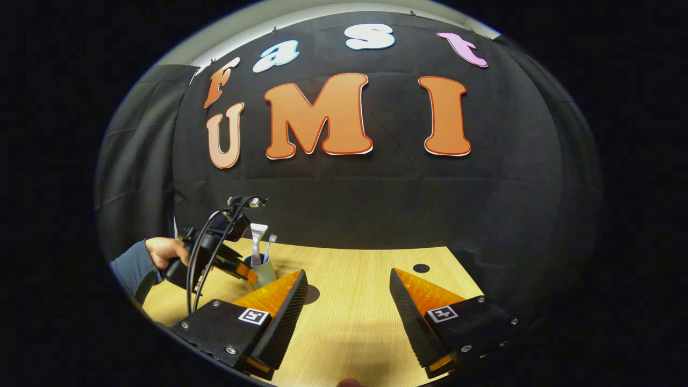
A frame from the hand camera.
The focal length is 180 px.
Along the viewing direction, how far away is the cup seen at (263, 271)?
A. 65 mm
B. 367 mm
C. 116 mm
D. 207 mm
B. 367 mm
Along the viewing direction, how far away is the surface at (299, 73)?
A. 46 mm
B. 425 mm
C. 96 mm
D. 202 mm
B. 425 mm
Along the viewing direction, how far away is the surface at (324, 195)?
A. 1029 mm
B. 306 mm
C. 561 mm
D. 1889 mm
C. 561 mm
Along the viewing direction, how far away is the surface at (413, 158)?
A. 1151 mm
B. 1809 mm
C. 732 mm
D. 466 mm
D. 466 mm
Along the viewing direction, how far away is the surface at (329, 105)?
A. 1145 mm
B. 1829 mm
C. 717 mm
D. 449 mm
D. 449 mm
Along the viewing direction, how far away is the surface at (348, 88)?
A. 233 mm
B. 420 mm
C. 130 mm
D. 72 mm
B. 420 mm
